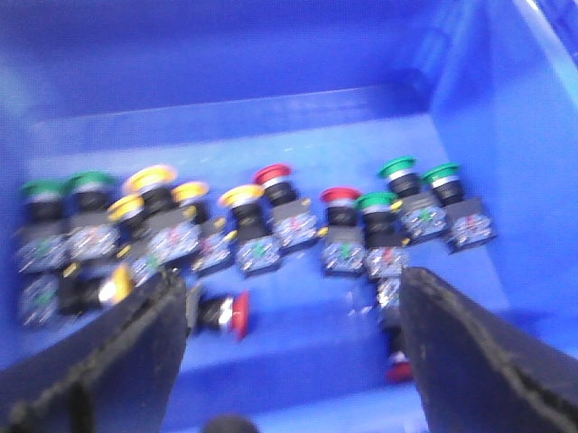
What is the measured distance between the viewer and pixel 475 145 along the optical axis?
402 millimetres

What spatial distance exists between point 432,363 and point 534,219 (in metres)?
0.292

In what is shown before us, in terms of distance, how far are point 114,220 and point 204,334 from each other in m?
0.119

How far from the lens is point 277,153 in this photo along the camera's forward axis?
440mm

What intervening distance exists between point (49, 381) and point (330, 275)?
330 millimetres

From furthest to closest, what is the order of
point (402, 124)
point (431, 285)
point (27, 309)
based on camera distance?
point (402, 124)
point (27, 309)
point (431, 285)

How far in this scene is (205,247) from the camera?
14.24 inches

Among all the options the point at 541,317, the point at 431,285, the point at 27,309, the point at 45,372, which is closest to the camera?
the point at 45,372

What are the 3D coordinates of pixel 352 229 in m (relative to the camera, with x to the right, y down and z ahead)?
(0.054, 0.028, 0.378)

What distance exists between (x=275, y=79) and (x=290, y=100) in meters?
0.032

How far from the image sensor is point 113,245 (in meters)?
0.355

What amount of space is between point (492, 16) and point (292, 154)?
0.207m

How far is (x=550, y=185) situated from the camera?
323mm

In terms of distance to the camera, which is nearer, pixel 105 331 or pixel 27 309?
pixel 105 331

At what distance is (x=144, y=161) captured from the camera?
422 mm

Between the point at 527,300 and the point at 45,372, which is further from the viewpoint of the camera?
the point at 527,300

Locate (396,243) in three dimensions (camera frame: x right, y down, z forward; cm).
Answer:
(9.1, 3.9, 37.4)

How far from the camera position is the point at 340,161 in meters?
0.442

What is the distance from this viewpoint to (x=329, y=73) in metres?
0.452

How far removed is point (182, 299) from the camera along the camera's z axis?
4.29 inches

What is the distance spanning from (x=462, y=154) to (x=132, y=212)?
0.999 feet

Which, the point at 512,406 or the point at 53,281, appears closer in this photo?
the point at 512,406

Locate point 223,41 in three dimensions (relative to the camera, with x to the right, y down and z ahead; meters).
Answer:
(-0.057, -0.134, 0.384)
